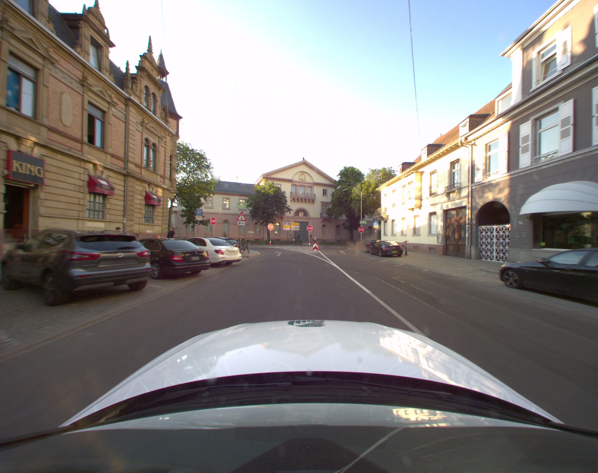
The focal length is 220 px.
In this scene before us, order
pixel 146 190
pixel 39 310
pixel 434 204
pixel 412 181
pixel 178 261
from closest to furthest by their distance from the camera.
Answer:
pixel 39 310 → pixel 178 261 → pixel 146 190 → pixel 434 204 → pixel 412 181

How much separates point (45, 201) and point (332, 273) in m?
13.3

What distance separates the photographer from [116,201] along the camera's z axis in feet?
46.1

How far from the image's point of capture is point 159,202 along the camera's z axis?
17.4 meters

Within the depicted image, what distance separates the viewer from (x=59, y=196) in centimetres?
1074

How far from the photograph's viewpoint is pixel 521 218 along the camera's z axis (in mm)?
11794

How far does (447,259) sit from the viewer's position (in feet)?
50.3

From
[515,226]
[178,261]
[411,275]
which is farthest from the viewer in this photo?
[515,226]

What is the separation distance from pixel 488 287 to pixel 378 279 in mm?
3355

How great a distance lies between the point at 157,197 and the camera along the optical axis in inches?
685

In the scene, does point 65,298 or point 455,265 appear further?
point 455,265

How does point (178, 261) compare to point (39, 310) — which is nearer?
point (39, 310)

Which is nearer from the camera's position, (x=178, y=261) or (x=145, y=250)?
(x=145, y=250)

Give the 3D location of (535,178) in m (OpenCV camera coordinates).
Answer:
(11.52, -2.75, 11.10)

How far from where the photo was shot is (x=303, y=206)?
161 ft

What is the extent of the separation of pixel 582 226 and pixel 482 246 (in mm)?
4385

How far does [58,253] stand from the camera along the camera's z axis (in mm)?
4775

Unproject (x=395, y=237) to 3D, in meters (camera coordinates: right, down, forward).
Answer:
(11.25, 0.30, 27.30)

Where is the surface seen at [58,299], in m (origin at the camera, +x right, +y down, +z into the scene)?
(-5.11, 1.33, 4.67)

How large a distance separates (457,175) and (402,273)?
11890mm

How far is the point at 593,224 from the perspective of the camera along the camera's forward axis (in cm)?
1206

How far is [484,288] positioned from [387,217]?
23.3m

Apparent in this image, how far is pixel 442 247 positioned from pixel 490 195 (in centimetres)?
562
